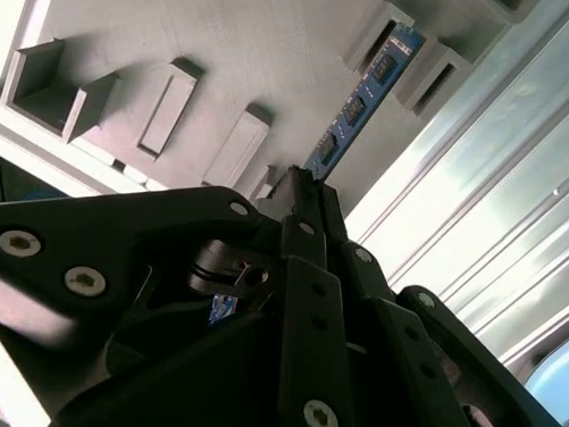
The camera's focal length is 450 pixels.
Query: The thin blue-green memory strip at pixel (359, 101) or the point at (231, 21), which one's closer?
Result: thin blue-green memory strip at pixel (359, 101)
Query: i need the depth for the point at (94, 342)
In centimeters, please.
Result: 7.2
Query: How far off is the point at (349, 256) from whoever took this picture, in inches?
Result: 5.1
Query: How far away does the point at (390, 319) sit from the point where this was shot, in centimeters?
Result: 9.8
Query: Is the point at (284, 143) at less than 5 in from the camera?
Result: No.
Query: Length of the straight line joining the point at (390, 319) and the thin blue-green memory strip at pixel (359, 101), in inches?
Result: 3.6
